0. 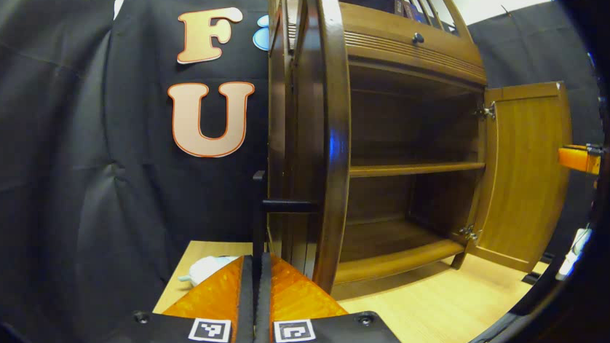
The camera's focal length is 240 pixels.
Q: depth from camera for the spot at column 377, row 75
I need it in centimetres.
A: 45.2
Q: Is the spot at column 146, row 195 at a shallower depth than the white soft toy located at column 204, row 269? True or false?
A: False
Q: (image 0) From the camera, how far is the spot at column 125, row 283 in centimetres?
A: 59.9
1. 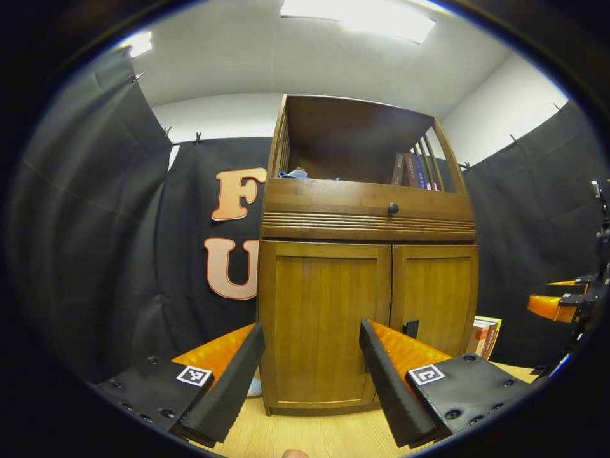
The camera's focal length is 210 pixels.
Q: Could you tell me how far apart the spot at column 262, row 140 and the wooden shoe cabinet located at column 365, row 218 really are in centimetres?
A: 98.0
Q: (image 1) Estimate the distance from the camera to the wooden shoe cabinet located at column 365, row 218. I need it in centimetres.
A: 41.9
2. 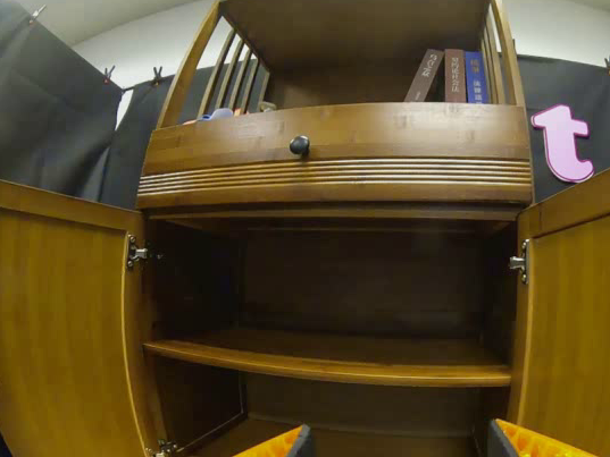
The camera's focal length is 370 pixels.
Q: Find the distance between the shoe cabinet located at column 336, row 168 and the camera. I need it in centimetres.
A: 42.6
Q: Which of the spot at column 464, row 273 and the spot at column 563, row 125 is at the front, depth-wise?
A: spot at column 464, row 273
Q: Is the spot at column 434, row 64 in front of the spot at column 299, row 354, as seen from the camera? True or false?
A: False
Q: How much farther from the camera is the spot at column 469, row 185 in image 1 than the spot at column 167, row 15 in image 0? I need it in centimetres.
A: 38.3
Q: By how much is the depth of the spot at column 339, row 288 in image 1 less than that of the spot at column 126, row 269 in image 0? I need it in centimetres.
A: 23.4
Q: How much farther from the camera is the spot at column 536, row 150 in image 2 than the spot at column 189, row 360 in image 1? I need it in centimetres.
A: 81.2
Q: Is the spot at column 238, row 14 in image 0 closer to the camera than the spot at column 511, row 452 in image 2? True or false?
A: False
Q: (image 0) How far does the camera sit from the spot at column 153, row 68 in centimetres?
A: 69.7
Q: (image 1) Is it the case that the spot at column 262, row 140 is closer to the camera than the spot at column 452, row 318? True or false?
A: False
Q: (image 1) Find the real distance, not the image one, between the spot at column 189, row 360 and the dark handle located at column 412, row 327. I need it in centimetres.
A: 43.5
